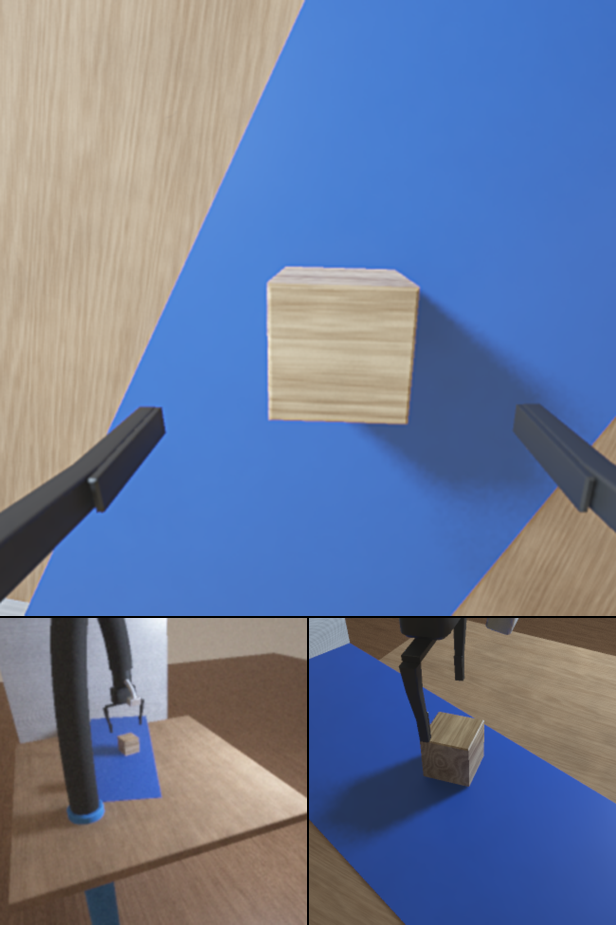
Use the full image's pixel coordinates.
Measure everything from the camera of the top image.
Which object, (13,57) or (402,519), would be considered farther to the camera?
(402,519)

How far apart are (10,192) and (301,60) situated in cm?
15.5

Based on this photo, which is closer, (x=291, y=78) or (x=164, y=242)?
(x=291, y=78)

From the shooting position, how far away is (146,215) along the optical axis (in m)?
0.178

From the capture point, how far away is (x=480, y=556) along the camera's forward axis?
210mm

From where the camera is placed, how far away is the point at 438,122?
15.7 cm

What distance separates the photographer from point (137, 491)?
0.215m

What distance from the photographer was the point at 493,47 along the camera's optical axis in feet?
0.488

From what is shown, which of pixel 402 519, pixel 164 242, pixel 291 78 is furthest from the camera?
pixel 402 519

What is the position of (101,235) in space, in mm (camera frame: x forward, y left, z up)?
(182, 103, 37)

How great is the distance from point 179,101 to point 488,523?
285 mm

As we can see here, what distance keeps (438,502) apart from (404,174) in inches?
7.40

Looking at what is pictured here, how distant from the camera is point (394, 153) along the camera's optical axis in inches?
6.37

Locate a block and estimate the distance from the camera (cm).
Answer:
[340,345], 12.8 cm

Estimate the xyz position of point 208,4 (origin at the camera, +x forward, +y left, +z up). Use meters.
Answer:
(0.155, 0.043, 0.133)

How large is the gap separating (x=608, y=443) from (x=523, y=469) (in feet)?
0.165

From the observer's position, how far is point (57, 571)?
0.233 m

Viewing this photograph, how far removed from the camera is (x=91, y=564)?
0.756 ft
